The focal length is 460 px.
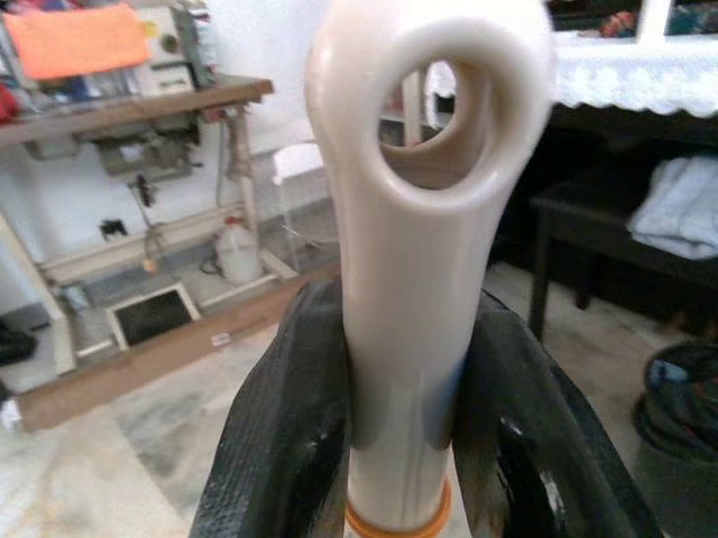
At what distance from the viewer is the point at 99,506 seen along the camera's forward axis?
91.8 cm

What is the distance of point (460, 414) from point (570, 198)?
3.209 feet

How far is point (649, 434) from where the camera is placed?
0.754 m

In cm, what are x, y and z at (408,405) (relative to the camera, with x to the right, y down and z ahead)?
(0.7, 2.2, 7.3)

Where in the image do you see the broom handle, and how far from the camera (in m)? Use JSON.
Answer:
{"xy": [414, 279], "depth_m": 0.061}

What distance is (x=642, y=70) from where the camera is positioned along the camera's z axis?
81.1 cm

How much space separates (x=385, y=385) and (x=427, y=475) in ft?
0.091

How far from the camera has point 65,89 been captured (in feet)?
3.885

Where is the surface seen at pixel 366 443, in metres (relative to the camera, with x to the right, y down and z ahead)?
(0.000, 0.032, 0.081)

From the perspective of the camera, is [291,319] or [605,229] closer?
[291,319]

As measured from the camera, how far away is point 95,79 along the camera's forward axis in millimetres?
1195

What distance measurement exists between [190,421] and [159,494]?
187 millimetres

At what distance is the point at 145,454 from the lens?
1.014 m

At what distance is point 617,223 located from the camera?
85.9 cm

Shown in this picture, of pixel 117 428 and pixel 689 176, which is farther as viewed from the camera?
pixel 117 428

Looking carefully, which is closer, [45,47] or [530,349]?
[530,349]

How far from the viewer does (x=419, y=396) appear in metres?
0.072

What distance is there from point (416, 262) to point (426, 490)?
53mm
